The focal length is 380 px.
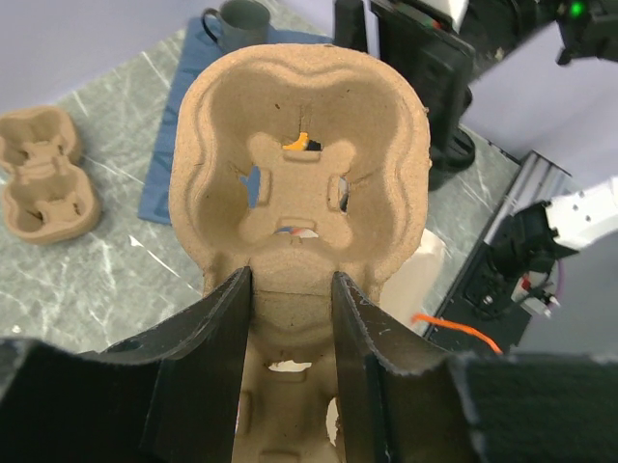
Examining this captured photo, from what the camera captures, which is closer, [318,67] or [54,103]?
[318,67]

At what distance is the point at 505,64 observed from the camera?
27.23 inches

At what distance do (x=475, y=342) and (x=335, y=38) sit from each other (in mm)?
500

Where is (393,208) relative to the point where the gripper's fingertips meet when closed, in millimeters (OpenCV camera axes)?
(40, -28, 3)

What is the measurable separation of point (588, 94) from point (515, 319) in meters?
0.41

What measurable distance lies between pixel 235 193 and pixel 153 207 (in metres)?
0.44

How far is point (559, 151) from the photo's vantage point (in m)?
0.75

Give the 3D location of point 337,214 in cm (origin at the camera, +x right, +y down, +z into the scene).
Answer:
(1.5, -1.0, 19.2)

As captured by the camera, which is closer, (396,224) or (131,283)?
(396,224)

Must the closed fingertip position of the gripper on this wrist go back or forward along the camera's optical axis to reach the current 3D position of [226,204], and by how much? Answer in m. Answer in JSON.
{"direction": "forward", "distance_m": 0.022}

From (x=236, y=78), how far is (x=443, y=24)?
0.13 m

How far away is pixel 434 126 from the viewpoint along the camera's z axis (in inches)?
9.30

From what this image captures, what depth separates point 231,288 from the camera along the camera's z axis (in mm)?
118

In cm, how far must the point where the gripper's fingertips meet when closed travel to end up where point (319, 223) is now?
4.9

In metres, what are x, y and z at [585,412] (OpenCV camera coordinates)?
(0.022, 0.014, 0.030)

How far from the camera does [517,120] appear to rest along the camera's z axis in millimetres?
755

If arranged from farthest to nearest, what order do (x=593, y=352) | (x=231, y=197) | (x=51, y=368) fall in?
(x=593, y=352), (x=231, y=197), (x=51, y=368)

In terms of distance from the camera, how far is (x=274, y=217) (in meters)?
0.19

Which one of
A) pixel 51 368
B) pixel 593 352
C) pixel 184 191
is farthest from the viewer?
pixel 593 352

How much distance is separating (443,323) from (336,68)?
1.652ft

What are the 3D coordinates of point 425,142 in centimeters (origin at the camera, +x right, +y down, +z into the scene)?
(4.9, -3.8, 15.8)

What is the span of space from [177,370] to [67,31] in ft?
2.33

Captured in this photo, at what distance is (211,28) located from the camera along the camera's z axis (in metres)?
0.75

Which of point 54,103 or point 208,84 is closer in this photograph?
point 208,84

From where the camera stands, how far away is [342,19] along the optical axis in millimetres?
240

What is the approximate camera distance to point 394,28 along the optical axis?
0.23m

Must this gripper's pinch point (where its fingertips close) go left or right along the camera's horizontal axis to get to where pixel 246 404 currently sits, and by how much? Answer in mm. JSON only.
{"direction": "left", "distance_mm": 22}
